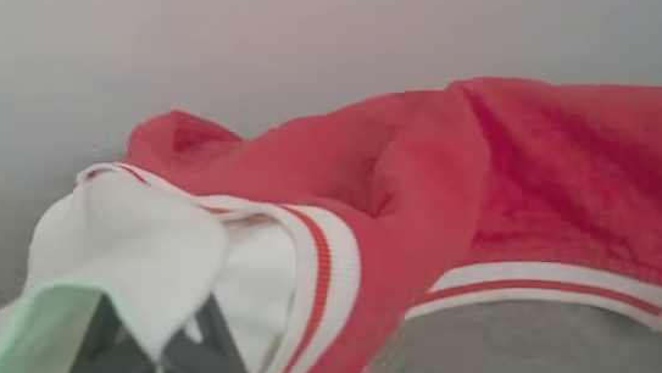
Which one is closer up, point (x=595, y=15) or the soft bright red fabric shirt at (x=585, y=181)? The soft bright red fabric shirt at (x=585, y=181).
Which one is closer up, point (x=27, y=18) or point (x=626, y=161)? Point (x=626, y=161).
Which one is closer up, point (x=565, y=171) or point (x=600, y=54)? Point (x=565, y=171).
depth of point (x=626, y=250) 26 cm.
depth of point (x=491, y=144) 25 cm.
